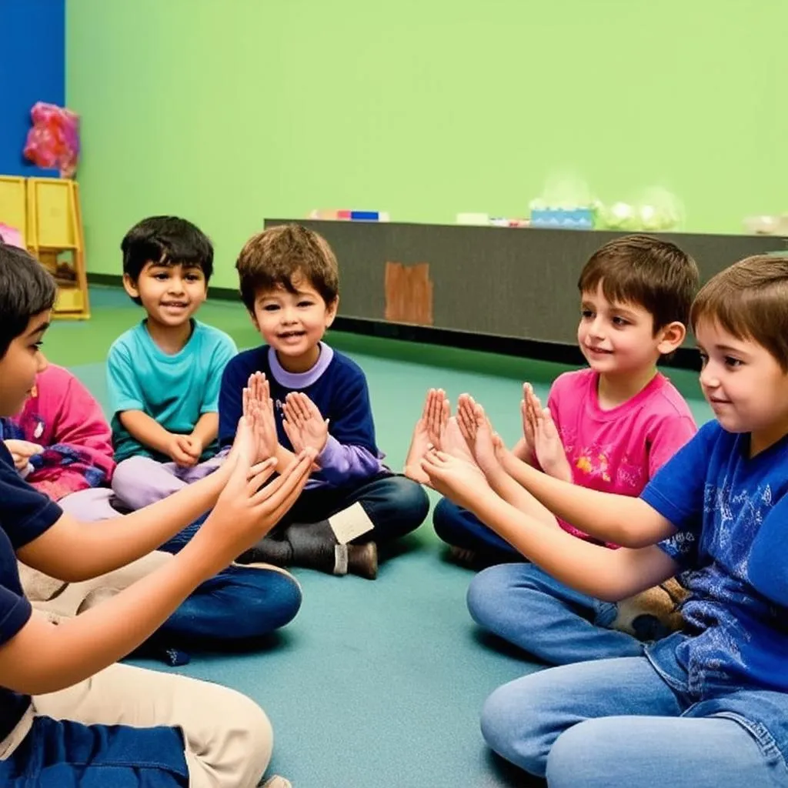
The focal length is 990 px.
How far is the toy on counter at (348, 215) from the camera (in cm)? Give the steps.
Opposite edges: (309, 214), (389, 216)
Actual span ≈ 35.5 cm
Apparent span = sqrt((389 - 309)^2 + (216 - 214)^2) = 80 px
Distance = focal length * actual span / apparent span = 990 * 35.5 / 80 = 439.3 cm
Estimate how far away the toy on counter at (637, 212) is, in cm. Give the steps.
Opposite edges: (595, 209), (684, 209)
Actual span ≈ 33.8 cm
Apparent span = 684 - 595 = 89 px
Distance = focal length * actual span / apparent span = 990 * 33.8 / 89 = 376.0 cm
